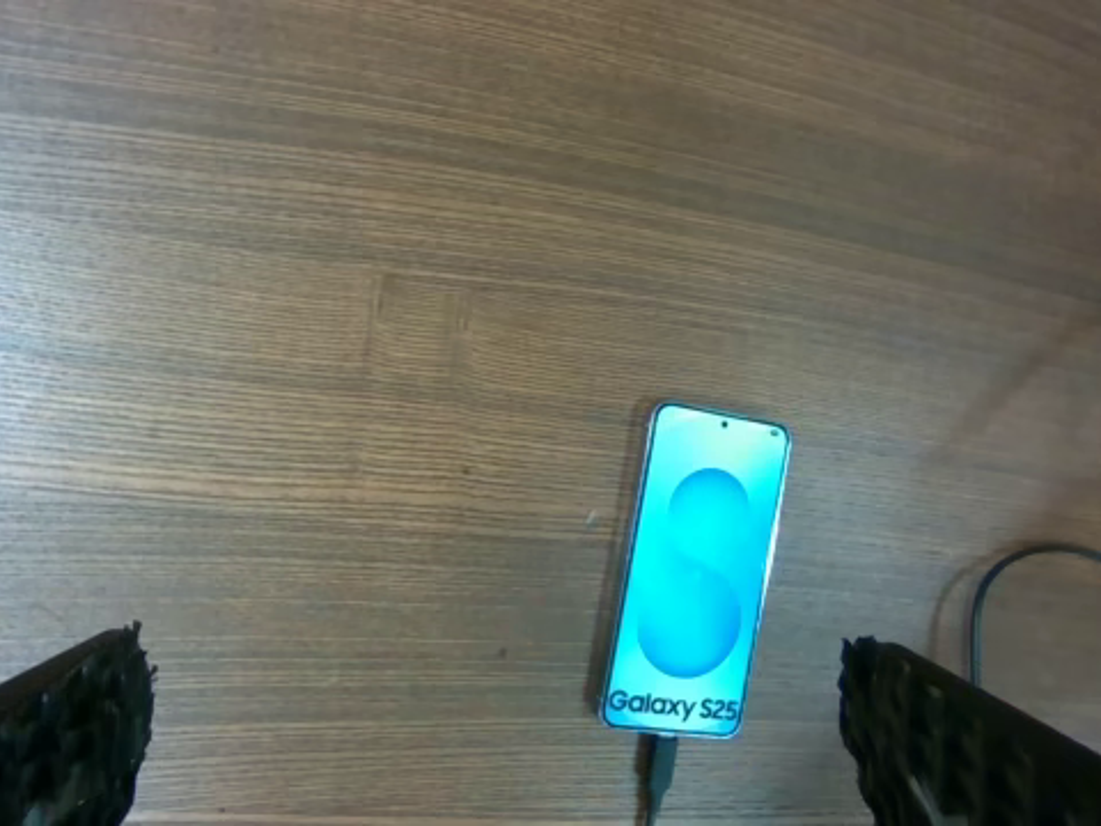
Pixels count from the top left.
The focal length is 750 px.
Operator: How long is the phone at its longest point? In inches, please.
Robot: 5.7 in
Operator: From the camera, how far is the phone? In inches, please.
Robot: 13.2 in
